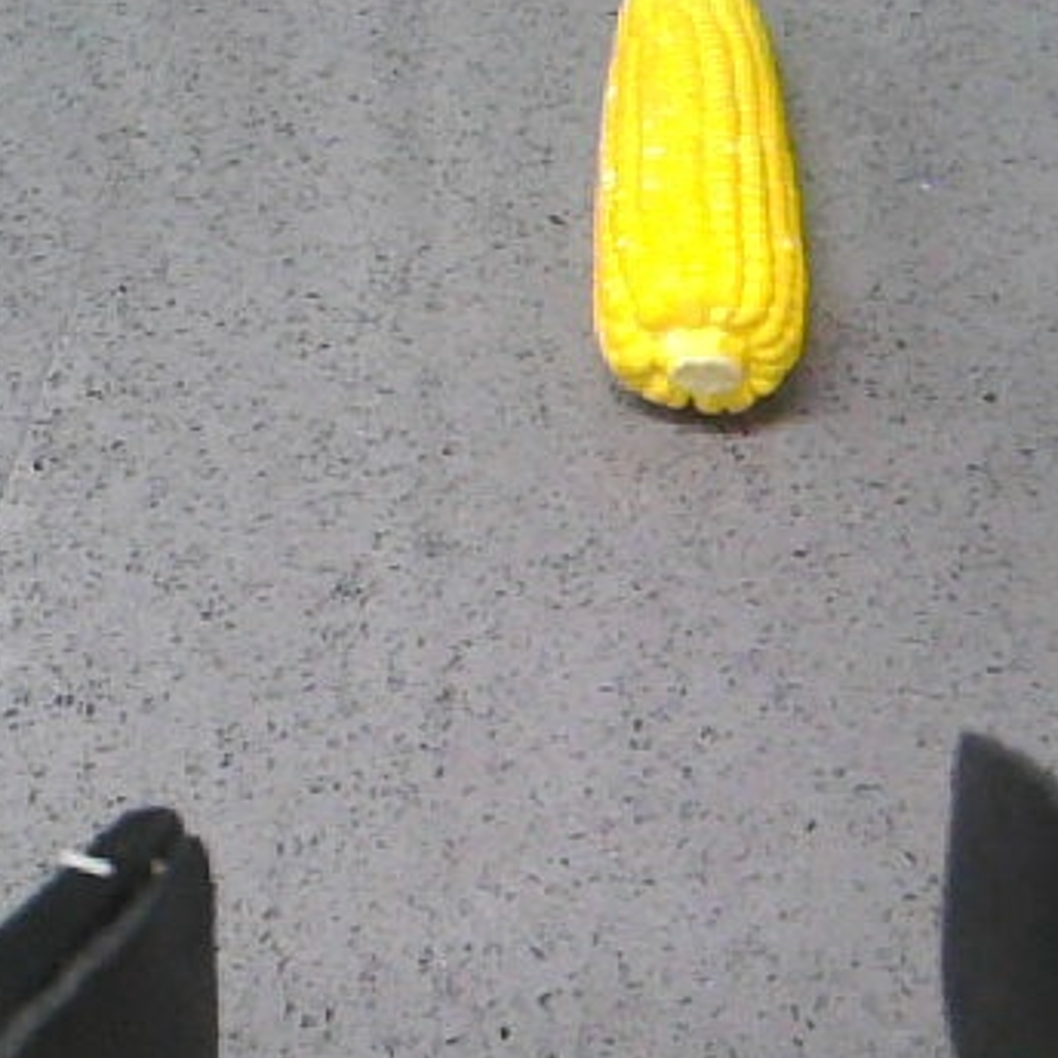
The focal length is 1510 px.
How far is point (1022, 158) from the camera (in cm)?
44.1
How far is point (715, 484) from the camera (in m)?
0.363
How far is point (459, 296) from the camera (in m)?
0.399
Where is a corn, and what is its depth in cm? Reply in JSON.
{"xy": [699, 167], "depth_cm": 36.7}
